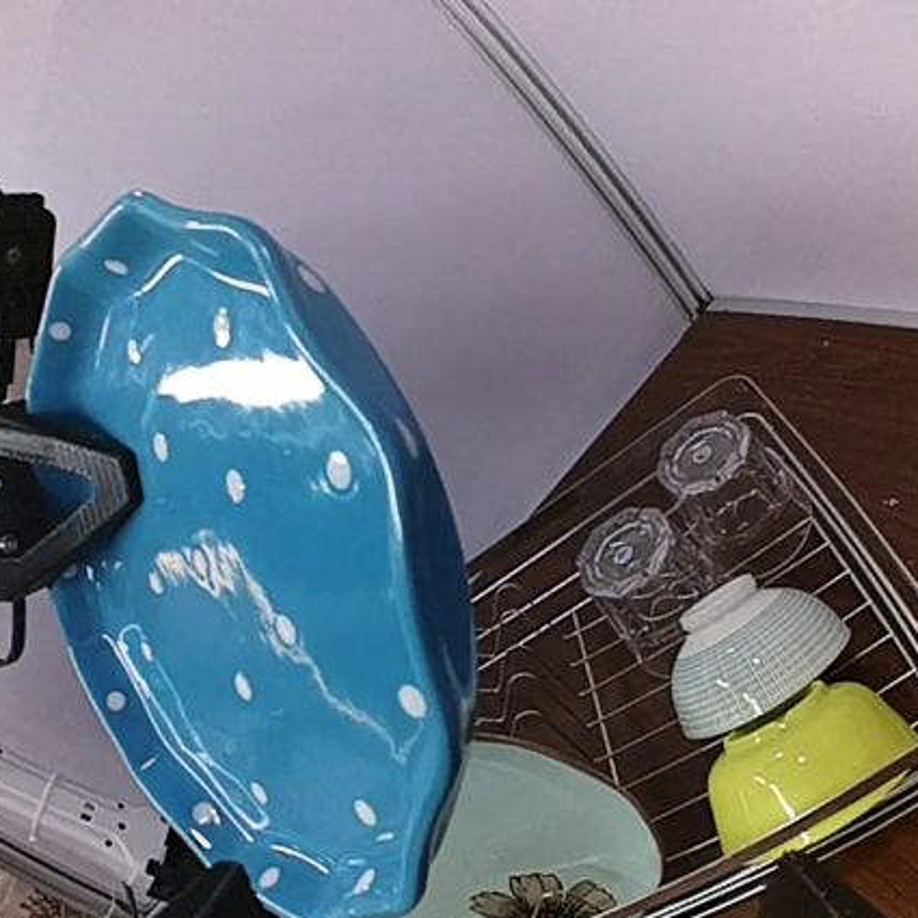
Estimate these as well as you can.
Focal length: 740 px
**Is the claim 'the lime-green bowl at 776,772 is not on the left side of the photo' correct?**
yes

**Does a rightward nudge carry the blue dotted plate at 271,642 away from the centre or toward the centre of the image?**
toward the centre

